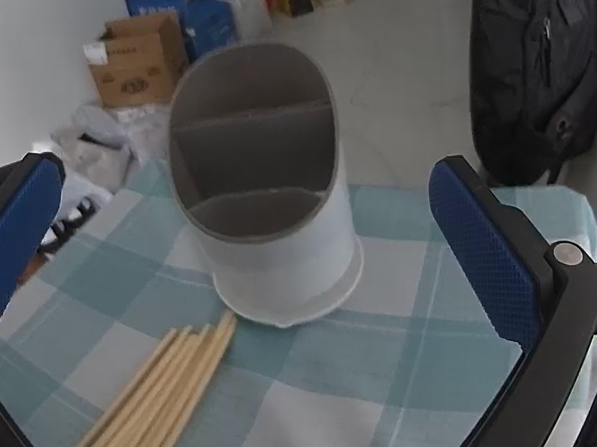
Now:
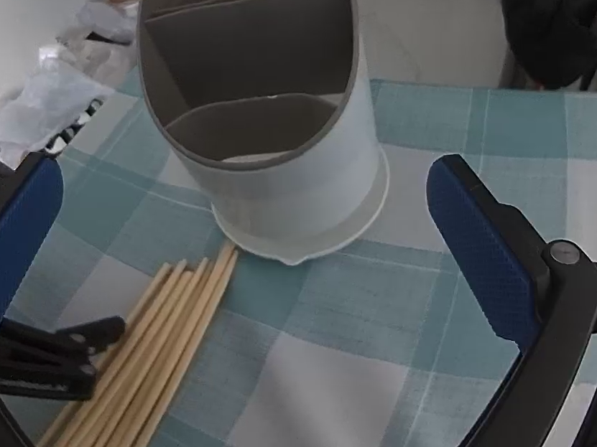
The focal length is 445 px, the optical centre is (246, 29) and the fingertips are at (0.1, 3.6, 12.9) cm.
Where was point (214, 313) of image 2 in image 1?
[216, 368]
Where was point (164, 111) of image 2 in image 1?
[186, 199]
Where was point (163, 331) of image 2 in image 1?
[171, 381]
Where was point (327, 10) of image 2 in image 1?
[314, 129]
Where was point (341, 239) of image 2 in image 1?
[324, 306]
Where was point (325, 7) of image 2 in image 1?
[313, 127]
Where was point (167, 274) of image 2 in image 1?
[174, 337]
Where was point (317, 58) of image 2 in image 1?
[304, 166]
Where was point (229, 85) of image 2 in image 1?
[235, 182]
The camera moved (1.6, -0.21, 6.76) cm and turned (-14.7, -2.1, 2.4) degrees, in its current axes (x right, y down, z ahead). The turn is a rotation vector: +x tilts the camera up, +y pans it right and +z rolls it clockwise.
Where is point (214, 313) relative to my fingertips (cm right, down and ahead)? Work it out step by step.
Same point in image 1: (216, 368)
Lens distortion: too large to triangulate
Depth by eye ≈ 21.9 cm
Right of the camera ≈ -1.9 cm
Down from the camera ≈ 16.6 cm
Offset = (right, down, depth) − fingertips = (-1.9, 16.6, 21.9) − (0.1, 3.6, 12.9) = (-2.0, 13.0, 9.0) cm
Between the fingers? no
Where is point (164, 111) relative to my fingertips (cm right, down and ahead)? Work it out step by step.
Same point in image 1: (186, 199)
Lens distortion: small
With the camera's turn undone = (186, 199) rotated by (14.7, 2.1, -2.4) degrees = (210, 79)
Disparity in x = 210 − 164 = 46 px
Pixels from centre = 210 − 246 = -36 px
Depth = (focal length × move right − pixels from centre × move ahead) / disparity = (445 × 1.6 − (-36) × 6.76) / 46 = (712 − (-243.36)) / 46 = 955.36 / 46 = 20.8 cm
Right of the camera ≈ -3.9 cm
Down from the camera ≈ 4.0 cm
Offset = (right, down, depth) − fingertips = (-3.9, 4.0, 20.8) − (0.1, 3.6, 12.9) = (-4.0, 0.4, 7.9) cm
Between the fingers? no
